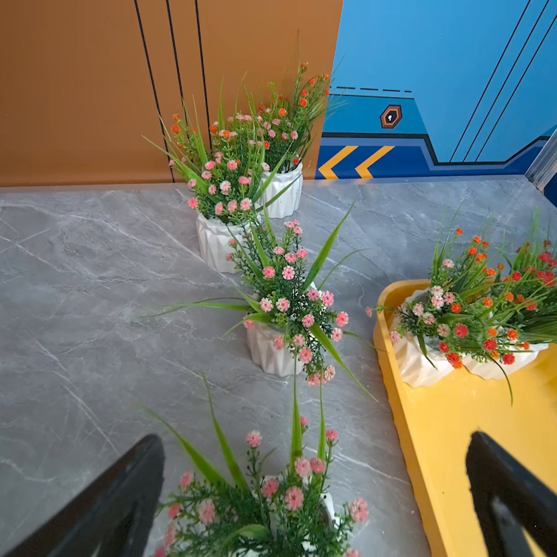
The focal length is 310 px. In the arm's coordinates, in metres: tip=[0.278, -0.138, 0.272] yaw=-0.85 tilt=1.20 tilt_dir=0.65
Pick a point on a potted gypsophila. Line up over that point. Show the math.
Potted gypsophila: at (248, 515)
Where the gripper would land: (282, 505)
Offset right in the picture: about -0.018 m
Offset up in the picture: about -0.003 m
Picture right, in the arm's axes = (cos(yaw), sin(yaw)) = (cos(-0.85), sin(-0.85)) = (0.660, -0.751)
Picture up, in the arm's axes = (-sin(yaw), cos(yaw)) = (0.751, 0.660)
Move = offset right * picture right + offset up * picture up = -0.018 * (0.660, -0.751) + (-0.003) * (0.751, 0.660) = (-0.014, 0.012) m
Goal = tip + move = (0.278, -0.138) + (-0.014, 0.012) = (0.264, -0.126) m
Length of the move = sqrt((-0.014)^2 + 0.012^2) = 0.018 m
Lined up already (within 0.02 m)? 0.018 < 0.02, so yes
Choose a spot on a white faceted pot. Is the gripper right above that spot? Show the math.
White faceted pot: at (213, 236)
Where the gripper would land: (282, 505)
Offset right in the picture: about -0.102 m
Offset up in the picture: about 0.277 m
Picture right, in the arm's axes = (cos(yaw), sin(yaw)) = (cos(-0.85), sin(-0.85)) = (0.660, -0.751)
Picture up, in the arm's axes = (-sin(yaw), cos(yaw)) = (0.751, 0.660)
Move = offset right * picture right + offset up * picture up = -0.102 * (0.660, -0.751) + 0.277 * (0.751, 0.660) = (0.141, 0.259) m
Goal = tip + move = (0.278, -0.138) + (0.141, 0.259) = (0.419, 0.121) m
Length of the move = sqrt(0.141^2 + 0.259^2) = 0.295 m
Lined up (within 0.02 m)? 0.295 >= 0.02, so no
